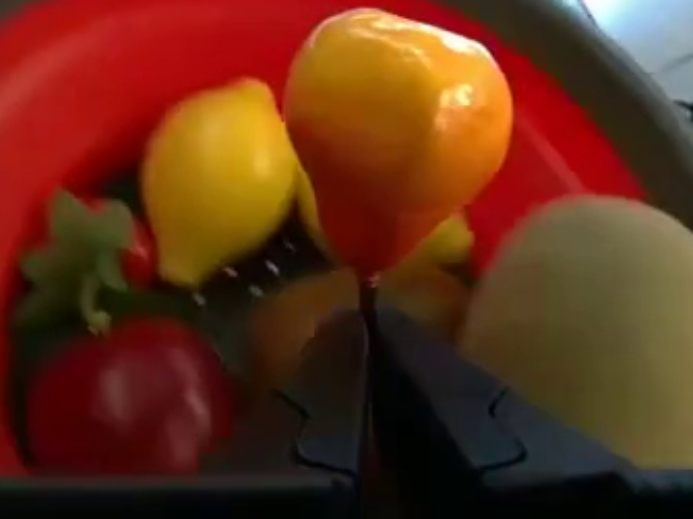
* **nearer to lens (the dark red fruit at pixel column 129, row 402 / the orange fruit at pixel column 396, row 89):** the orange fruit
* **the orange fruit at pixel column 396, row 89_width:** 3.1 centimeters
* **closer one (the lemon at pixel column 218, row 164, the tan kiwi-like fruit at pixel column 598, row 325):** the tan kiwi-like fruit
